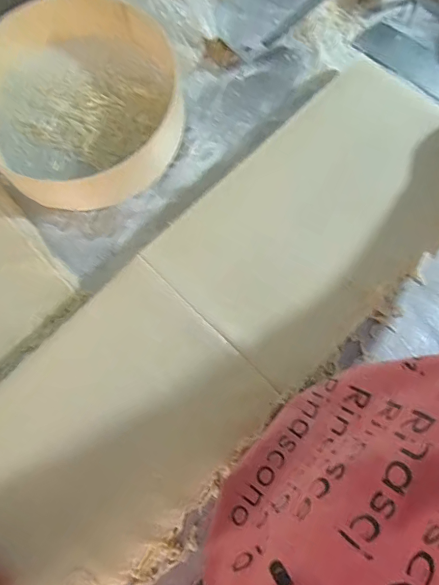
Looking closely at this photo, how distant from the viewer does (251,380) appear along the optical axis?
1.508 ft

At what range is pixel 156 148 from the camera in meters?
0.591

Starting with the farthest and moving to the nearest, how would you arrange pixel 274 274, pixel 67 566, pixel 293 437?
1. pixel 274 274
2. pixel 67 566
3. pixel 293 437

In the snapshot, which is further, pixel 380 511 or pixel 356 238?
pixel 356 238

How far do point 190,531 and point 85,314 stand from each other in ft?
0.935

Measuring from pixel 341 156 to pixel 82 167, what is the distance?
1.184 feet

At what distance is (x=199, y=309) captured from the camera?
48.9cm

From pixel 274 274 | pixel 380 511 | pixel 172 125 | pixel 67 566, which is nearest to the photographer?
pixel 380 511

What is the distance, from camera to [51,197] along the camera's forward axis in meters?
0.575

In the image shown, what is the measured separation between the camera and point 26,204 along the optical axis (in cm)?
57.6

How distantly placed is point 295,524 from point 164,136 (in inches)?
20.97

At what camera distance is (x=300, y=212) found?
530 millimetres

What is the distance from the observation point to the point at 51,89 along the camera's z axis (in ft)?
1.993

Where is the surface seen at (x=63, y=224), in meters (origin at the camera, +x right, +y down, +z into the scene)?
(-0.222, -0.096, 0.571)

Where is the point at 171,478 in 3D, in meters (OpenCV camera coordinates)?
(-0.053, 0.206, 0.433)

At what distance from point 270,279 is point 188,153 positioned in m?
0.243

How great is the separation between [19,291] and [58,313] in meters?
0.065

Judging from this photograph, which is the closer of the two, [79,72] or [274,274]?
[274,274]

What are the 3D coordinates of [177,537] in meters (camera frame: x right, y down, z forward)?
(-0.048, 0.282, 0.447)

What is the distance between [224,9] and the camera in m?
0.633

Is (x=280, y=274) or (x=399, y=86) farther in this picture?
(x=399, y=86)

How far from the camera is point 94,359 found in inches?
18.37

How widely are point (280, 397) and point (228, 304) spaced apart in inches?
4.96
